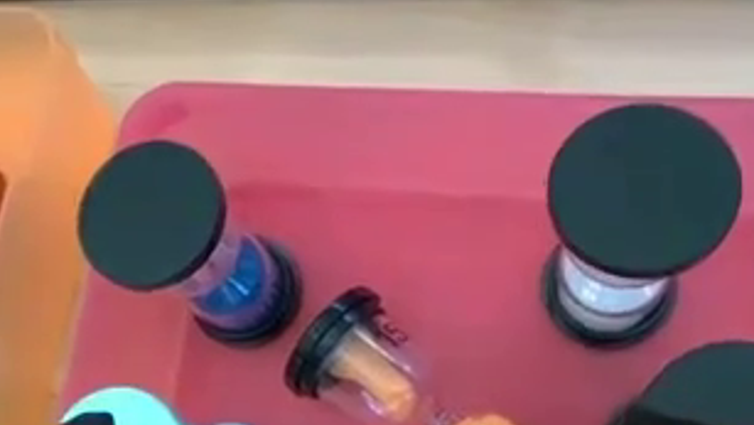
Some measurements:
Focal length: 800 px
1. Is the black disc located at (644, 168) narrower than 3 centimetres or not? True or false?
false
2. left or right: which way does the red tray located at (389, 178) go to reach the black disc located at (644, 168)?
right
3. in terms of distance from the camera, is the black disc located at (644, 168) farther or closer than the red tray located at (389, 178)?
closer
